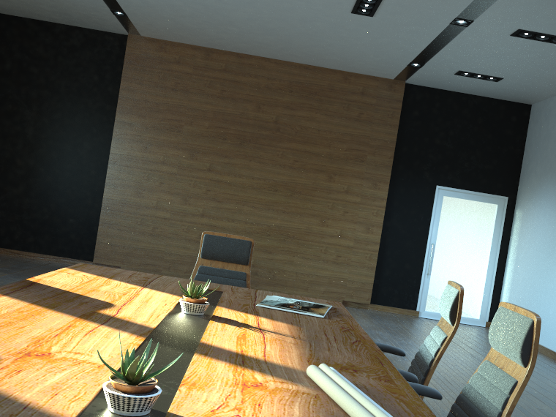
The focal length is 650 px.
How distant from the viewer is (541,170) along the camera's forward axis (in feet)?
31.8

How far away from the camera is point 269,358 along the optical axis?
7.96 feet

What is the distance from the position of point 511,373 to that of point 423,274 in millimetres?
8104

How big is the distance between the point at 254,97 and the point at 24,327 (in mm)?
8252

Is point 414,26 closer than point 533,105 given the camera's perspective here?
Yes

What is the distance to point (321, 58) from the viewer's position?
9745mm

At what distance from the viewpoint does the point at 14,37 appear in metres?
10.3

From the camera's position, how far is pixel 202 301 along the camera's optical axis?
3.13m

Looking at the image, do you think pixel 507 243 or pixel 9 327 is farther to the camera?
pixel 507 243

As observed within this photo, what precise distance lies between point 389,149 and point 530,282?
9.68 feet

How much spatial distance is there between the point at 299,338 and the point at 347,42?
6.43 meters

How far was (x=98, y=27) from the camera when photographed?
33.3 feet

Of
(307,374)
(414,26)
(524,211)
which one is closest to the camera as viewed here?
(307,374)

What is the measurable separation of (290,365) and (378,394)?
372 millimetres

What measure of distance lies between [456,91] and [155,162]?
4953 mm

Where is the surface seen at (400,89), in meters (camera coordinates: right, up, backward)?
(1.96, 1.90, -10.34)

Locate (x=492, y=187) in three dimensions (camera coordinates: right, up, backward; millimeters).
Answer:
(3504, 340, -10479)

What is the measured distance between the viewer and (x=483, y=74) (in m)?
9.11

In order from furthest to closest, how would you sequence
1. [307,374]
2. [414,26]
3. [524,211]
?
1. [524,211]
2. [414,26]
3. [307,374]

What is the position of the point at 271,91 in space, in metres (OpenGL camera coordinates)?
(-0.11, 1.85, -10.29)

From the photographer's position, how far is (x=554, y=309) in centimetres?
857

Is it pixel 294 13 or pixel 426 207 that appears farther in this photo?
pixel 426 207

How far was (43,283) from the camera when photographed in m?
3.35
